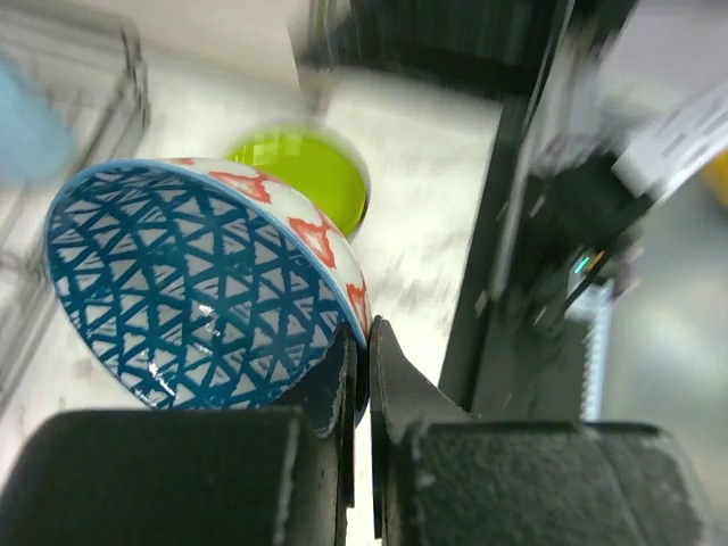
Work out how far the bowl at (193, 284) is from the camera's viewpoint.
0.186 meters.
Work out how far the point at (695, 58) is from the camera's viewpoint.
0.575 meters.
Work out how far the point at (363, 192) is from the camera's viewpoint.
0.459 meters.
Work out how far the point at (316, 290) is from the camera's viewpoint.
0.177 meters.
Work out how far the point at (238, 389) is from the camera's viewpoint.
0.186 meters.
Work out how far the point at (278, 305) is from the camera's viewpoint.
0.189 meters.
